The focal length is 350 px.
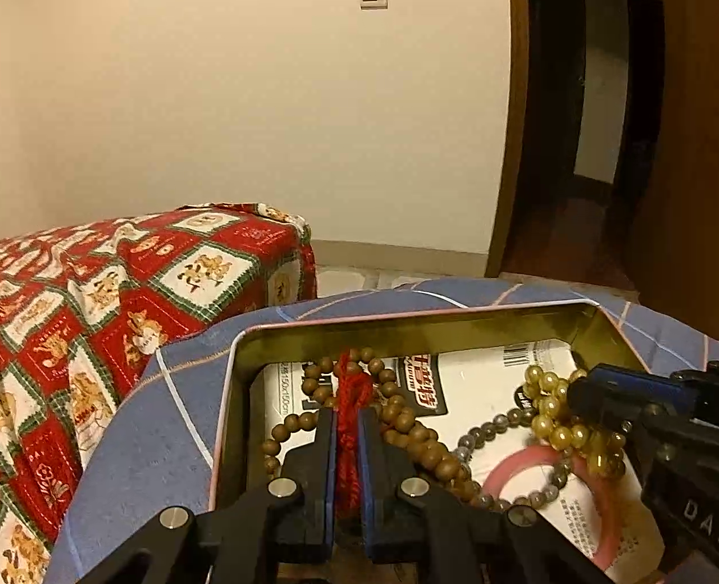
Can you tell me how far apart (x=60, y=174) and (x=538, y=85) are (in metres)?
3.218

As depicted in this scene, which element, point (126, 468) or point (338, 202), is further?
point (338, 202)

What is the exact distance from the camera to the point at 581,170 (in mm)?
2454

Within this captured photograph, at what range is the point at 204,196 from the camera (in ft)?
4.375

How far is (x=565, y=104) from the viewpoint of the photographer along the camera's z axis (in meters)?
2.160

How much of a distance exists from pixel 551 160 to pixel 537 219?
1010mm

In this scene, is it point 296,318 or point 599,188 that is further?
point 599,188

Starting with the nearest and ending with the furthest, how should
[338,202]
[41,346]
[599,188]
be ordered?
[41,346]
[338,202]
[599,188]

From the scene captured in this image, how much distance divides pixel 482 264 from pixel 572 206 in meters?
1.424

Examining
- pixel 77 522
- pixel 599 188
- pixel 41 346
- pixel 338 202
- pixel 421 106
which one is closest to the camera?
pixel 77 522

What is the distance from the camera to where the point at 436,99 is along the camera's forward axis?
40.25 inches

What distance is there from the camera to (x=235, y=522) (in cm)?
5.8

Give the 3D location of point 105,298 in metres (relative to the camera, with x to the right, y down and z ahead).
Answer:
(-0.227, 0.000, 0.256)

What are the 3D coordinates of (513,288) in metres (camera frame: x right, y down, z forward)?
(0.121, -0.005, 0.259)

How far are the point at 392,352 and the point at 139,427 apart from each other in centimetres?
14.2

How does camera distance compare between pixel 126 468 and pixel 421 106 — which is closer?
pixel 126 468

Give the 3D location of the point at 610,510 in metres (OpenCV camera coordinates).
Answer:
(0.125, 0.101, 0.112)

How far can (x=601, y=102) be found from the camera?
205.3cm

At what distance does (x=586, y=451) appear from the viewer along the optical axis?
0.128 meters

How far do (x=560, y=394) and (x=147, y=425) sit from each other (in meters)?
0.212

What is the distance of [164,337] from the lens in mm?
236

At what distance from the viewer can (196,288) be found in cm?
28.2

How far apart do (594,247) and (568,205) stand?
65.6 centimetres
